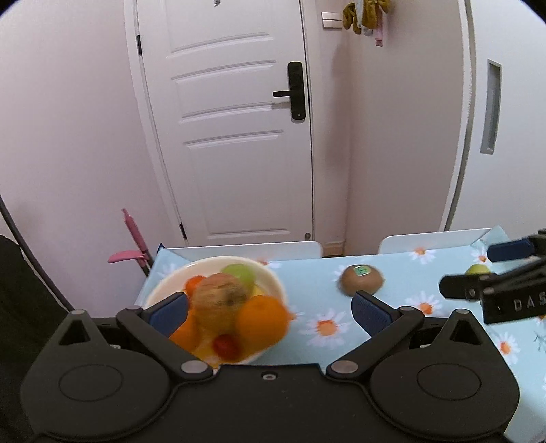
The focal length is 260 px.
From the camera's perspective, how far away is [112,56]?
733 millimetres

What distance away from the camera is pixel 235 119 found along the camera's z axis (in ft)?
3.568

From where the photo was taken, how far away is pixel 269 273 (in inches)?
14.18

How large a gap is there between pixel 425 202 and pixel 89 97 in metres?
1.142

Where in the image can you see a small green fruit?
[478,270]

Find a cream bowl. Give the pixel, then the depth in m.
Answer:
(270,277), 0.358 m

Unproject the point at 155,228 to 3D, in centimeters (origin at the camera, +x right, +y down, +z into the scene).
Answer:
(-59.9, -4.2, 124.9)

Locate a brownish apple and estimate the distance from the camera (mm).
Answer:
(222, 296), 272 mm

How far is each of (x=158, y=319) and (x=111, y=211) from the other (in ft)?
3.196

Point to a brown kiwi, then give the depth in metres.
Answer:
[361, 280], 0.334 metres

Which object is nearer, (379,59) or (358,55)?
(379,59)

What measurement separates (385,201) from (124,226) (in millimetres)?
1034

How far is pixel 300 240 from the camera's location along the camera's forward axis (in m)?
1.489

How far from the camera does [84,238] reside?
713 millimetres

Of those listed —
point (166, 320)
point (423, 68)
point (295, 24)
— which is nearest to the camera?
point (166, 320)

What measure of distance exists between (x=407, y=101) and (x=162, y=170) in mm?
1163

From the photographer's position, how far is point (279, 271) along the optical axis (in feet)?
1.338

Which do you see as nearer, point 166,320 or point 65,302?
point 166,320

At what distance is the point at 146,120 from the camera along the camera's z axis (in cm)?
106.4

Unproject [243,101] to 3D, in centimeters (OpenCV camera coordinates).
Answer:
(-11.8, -61.1, 103.8)

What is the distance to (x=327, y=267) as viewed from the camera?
40.4 centimetres

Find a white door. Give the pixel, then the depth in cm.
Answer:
(232,136), 113.8 cm
